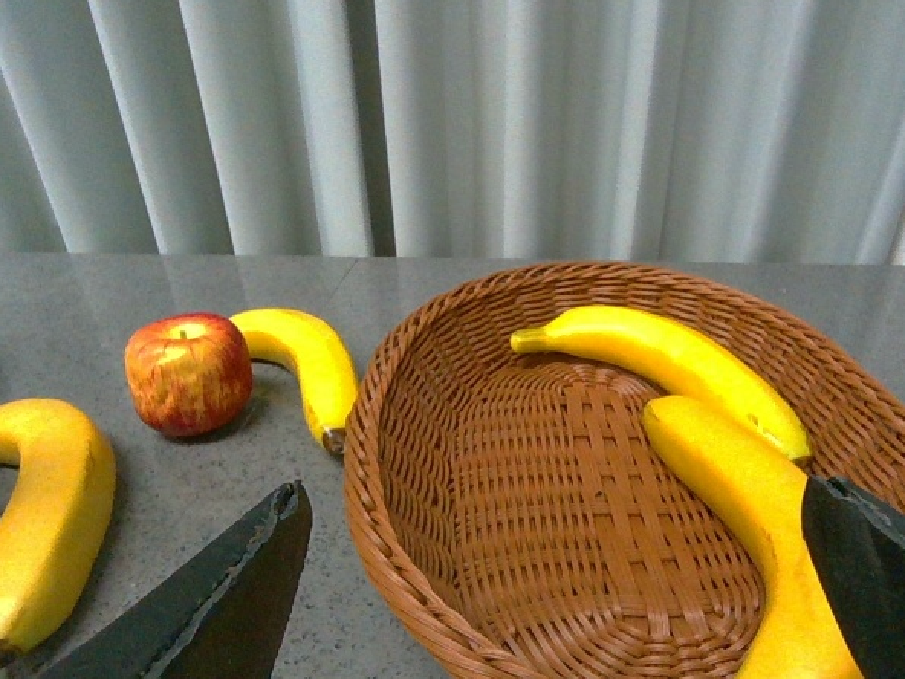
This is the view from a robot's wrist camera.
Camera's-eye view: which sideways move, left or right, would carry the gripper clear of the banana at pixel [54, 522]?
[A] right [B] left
[A]
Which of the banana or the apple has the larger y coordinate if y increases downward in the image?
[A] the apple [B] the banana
[B]
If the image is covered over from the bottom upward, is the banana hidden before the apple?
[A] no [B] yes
[B]
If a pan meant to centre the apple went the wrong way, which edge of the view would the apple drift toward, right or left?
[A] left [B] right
[A]
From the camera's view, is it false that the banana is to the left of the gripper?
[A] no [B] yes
[A]
